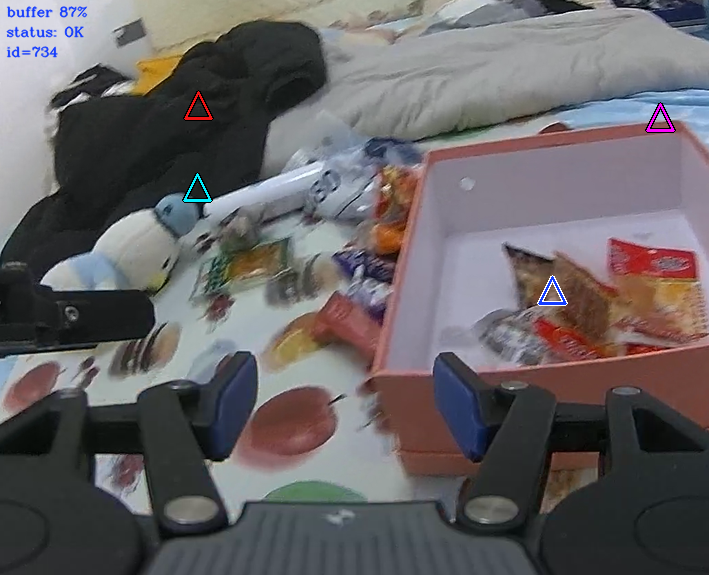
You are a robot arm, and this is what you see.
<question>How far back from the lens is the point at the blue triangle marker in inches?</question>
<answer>about 17 inches</answer>
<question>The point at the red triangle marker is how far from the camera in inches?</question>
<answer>about 35 inches</answer>
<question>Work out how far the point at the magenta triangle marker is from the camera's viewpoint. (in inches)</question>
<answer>about 28 inches</answer>
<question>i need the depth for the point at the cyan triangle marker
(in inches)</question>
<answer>about 33 inches</answer>
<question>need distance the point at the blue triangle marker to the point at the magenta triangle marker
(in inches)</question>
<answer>about 20 inches</answer>
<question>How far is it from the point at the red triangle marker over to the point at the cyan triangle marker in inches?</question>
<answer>about 7 inches</answer>
